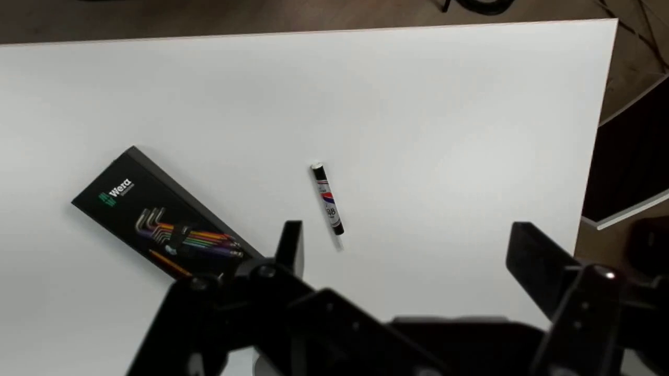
1. Work out which of the spot at column 140, row 327 and the spot at column 539, row 260 is closer to the camera.
The spot at column 539, row 260
2. Tell me by how much the spot at column 40, row 27 is farther from the camera than the spot at column 163, row 277. In cm, please. Say it as you would aloud.
Forty-eight centimetres
3. Give me the range from the camera to the spot at column 196, row 104. In cm, please. Say it as you would aloud.
Forty-nine centimetres
